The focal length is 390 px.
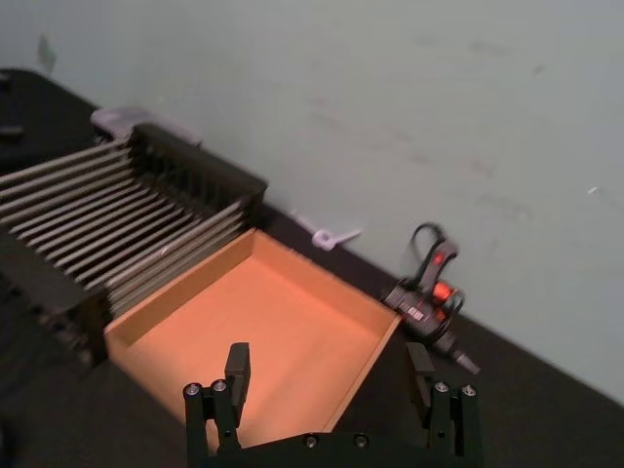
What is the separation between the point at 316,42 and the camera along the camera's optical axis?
433 millimetres

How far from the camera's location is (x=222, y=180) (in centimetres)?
46.3

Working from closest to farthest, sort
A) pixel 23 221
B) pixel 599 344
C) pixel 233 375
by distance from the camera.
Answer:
pixel 233 375 → pixel 599 344 → pixel 23 221

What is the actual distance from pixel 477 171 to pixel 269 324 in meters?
0.27

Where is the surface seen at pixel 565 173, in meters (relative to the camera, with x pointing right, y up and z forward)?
(0.232, 0.062, 0.352)

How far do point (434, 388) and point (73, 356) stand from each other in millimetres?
326

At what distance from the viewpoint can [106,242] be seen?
44.5 cm

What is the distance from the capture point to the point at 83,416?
0.994 feet

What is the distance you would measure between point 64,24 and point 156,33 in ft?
0.83

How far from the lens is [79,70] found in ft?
2.35

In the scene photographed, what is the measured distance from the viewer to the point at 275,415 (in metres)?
0.33

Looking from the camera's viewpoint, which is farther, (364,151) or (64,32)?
(64,32)

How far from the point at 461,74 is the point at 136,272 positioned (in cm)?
35.1

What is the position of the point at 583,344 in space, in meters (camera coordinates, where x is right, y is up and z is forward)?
(0.292, -0.114, 0.412)

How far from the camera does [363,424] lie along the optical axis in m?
0.34

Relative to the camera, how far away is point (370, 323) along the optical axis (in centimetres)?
42.3

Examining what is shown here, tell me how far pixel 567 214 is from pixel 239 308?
344mm

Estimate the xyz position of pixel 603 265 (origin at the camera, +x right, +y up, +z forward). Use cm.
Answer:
(27.9, -2.5, 36.7)

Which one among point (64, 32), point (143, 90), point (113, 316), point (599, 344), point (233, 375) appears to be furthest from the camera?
point (64, 32)

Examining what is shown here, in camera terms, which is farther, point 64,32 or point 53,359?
point 64,32

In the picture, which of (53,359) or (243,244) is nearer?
(53,359)

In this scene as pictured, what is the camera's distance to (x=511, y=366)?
16.94 inches

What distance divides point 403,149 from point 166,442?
36.2 cm
